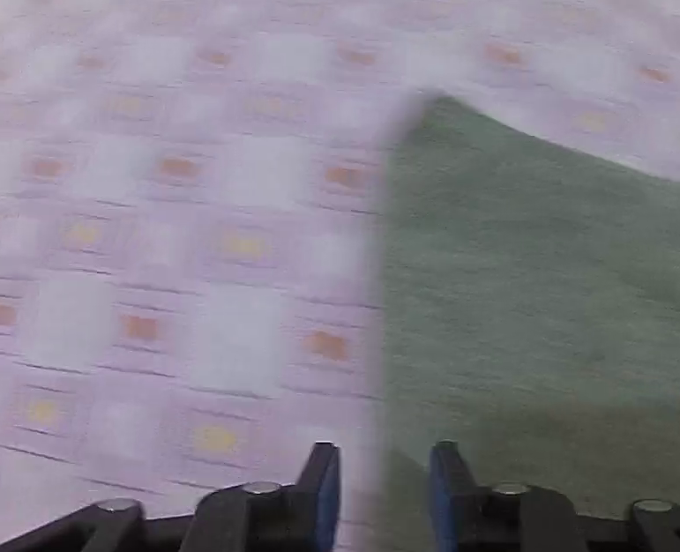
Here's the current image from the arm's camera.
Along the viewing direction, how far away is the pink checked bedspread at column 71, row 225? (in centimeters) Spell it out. thirty-two centimetres
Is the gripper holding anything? No, there is nothing between the gripper's open fingers.
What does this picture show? A dark gripper with open fingers is above a greyish-green cloth lying on a pale pink and white checked fabric with orange and yellow spots.
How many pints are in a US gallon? There are 8 pints in a US gallon.
